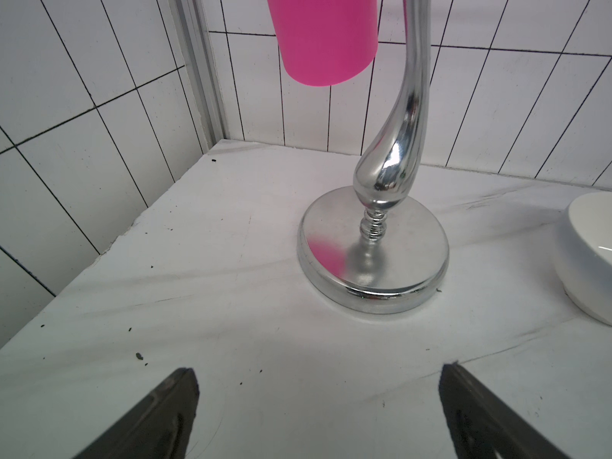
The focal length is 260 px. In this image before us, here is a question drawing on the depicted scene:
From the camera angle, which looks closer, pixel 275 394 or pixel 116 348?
pixel 275 394

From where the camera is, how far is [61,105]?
0.247m

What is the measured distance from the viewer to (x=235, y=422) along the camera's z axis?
6.59 inches

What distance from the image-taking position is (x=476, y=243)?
27.0 cm

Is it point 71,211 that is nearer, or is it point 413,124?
point 413,124

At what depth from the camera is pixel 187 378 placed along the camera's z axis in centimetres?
9.2

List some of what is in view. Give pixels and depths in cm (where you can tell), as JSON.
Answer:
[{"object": "chrome stand", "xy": [371, 254]}, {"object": "pink cup", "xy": [324, 40], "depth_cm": 17.8}]

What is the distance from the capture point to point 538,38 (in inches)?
11.62

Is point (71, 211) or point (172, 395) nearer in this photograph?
point (172, 395)

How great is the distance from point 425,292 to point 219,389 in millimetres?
175

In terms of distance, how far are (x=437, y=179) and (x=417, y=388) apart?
0.263 metres

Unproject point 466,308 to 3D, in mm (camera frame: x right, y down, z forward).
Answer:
(139, 64, 220)

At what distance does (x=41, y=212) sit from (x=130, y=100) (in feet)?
0.496

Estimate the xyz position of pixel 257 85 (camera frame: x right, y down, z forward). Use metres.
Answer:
(-0.075, -0.214, 0.410)

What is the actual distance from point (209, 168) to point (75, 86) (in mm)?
155

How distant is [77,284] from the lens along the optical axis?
24.1 centimetres

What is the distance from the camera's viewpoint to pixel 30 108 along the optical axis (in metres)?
0.226

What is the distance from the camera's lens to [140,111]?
0.328 meters
